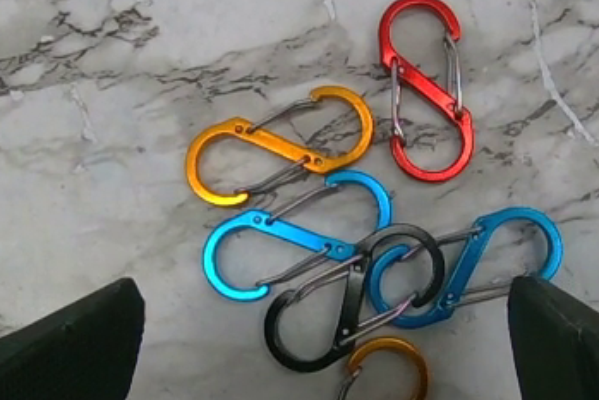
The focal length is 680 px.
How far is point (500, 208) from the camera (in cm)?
18.2
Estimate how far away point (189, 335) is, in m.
0.178
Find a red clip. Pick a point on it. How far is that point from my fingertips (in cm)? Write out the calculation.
Where the fingertips would meet: pixel (325, 293), depth ≈ 14.9 cm
Red clip: pixel (404, 72), depth ≈ 18.0 cm
Ahead = object depth − fingertip depth = 18.0 − 14.9 = 3.1 cm
Right of the fingertips ≈ 1.9 cm
Down from the fingertips ≈ -5.5 cm
Straight-line distance = √(ahead² + right² + down²) = √(3.1² + 1.9² + (-5.5)²) = 6.6 cm
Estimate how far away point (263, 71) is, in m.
0.185
